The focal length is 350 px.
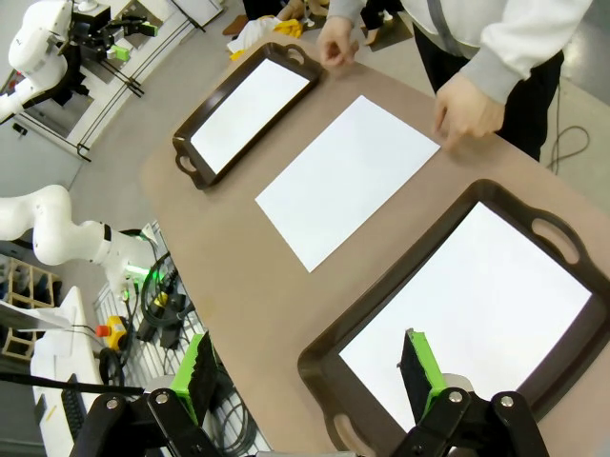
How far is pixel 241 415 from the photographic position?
0.677m

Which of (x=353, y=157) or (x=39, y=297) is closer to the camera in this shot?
(x=353, y=157)

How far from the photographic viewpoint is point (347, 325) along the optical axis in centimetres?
47.5

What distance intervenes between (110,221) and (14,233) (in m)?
2.422

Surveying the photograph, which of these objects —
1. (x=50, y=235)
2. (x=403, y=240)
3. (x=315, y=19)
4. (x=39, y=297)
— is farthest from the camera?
(x=39, y=297)

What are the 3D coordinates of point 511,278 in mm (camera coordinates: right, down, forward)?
(268, 53, 393)

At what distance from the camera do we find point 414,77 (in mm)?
1722

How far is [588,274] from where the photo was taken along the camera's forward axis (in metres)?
0.329

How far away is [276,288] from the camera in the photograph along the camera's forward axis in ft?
1.884

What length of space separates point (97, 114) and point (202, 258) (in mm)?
4128

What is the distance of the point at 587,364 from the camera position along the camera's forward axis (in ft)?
0.941

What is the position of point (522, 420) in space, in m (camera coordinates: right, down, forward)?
(0.064, 0.054, 0.077)

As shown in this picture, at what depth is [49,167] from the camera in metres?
3.527

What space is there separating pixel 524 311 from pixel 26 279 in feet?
13.172

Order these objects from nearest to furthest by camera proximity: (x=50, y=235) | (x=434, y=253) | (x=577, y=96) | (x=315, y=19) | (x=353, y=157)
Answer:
(x=434, y=253)
(x=353, y=157)
(x=50, y=235)
(x=577, y=96)
(x=315, y=19)

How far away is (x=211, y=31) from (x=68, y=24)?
139.49 inches

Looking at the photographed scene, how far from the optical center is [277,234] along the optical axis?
2.016 feet

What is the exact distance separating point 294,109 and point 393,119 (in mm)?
233

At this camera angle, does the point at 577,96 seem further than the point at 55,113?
No

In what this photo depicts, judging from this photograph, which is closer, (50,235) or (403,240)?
(403,240)

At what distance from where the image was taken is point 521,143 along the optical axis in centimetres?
73.3

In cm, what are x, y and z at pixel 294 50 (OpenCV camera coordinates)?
(-3.1, -48.4, 79.8)

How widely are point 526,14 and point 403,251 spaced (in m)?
0.378
